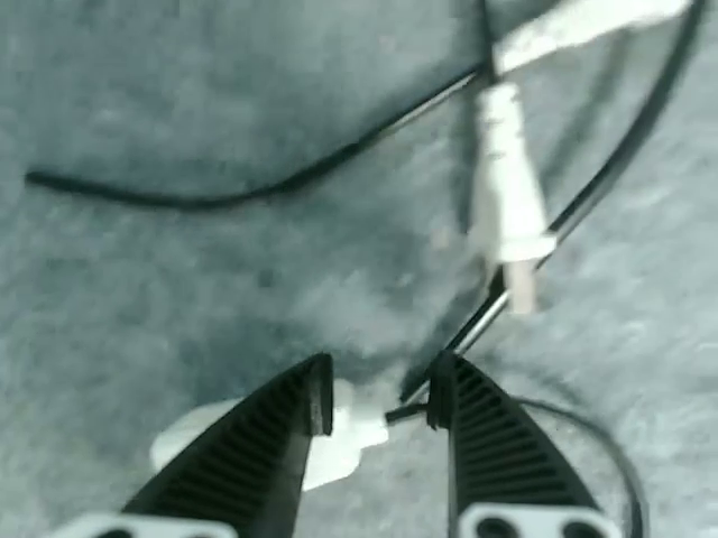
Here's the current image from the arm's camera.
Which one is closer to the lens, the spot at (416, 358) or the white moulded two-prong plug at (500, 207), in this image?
The white moulded two-prong plug at (500, 207).
